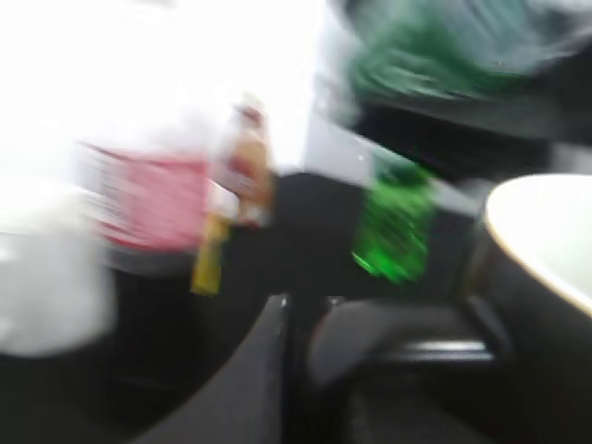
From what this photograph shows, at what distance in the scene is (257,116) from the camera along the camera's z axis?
505mm

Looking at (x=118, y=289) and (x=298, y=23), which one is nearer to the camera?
(x=118, y=289)

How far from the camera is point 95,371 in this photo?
293 millimetres

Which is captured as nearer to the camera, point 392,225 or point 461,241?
point 392,225

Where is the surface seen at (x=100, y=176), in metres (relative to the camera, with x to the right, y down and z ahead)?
(-0.090, -0.014, 0.211)

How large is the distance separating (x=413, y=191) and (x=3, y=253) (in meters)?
0.336

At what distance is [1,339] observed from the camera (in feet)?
0.938

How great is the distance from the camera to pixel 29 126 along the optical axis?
0.379m

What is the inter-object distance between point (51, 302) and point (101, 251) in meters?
0.090

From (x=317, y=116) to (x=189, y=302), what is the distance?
24.18 inches

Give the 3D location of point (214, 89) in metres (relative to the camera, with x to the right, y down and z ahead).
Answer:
(-0.102, -0.147, 0.570)

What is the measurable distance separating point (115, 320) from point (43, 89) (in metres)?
0.238

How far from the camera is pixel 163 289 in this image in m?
0.231

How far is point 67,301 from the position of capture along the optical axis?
0.969 ft

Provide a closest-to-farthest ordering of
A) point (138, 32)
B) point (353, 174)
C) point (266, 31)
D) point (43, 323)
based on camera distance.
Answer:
1. point (43, 323)
2. point (138, 32)
3. point (266, 31)
4. point (353, 174)

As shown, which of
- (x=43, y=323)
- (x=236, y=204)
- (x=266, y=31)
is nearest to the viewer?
(x=43, y=323)

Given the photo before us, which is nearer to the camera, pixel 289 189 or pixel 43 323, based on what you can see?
pixel 43 323

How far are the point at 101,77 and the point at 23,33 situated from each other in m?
0.078

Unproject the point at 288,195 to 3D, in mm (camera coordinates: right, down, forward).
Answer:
(-12, -16, 665)

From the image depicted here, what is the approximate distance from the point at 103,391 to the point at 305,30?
0.612 metres

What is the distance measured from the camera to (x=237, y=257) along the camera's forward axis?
1.528ft

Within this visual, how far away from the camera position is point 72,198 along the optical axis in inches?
13.41

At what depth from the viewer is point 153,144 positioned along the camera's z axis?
8.02 inches
